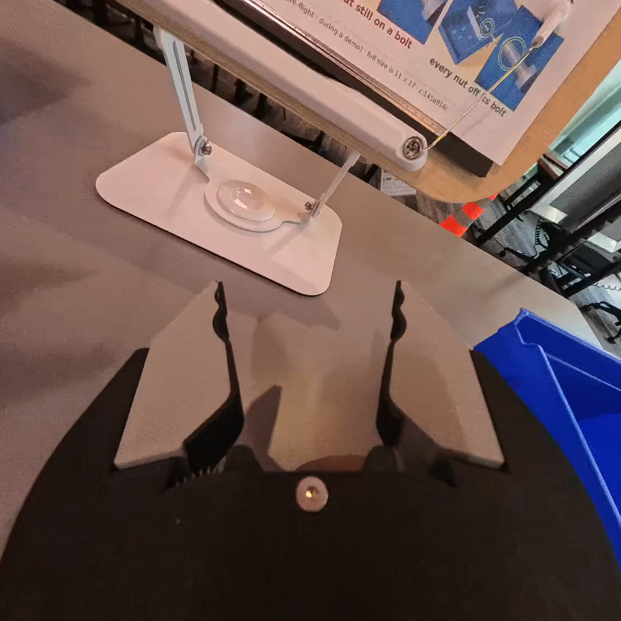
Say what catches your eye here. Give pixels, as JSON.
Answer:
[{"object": "blue bin", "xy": [584, 421]}]

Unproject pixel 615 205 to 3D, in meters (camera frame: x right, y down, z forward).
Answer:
(0.535, -0.185, 0.478)

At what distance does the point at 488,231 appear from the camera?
2.560 metres

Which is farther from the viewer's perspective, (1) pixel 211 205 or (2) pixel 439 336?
(1) pixel 211 205

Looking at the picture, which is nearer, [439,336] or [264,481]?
[264,481]

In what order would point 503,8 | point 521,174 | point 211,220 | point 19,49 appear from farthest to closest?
point 19,49 → point 211,220 → point 521,174 → point 503,8

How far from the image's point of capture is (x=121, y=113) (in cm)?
29.8

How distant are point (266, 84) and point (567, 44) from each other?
160 millimetres

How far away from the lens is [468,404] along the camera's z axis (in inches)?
2.81

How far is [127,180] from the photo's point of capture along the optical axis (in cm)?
24.6

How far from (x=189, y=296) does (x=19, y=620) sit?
189 mm

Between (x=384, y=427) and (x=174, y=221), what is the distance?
24.8 cm

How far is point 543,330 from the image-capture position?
0.222 metres

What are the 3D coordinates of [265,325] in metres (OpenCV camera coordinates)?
(-0.038, 0.012, 0.228)

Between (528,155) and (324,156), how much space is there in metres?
2.456

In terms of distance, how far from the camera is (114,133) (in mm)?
276

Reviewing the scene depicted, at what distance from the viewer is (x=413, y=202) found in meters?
2.604

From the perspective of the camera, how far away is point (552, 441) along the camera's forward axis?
0.208 ft
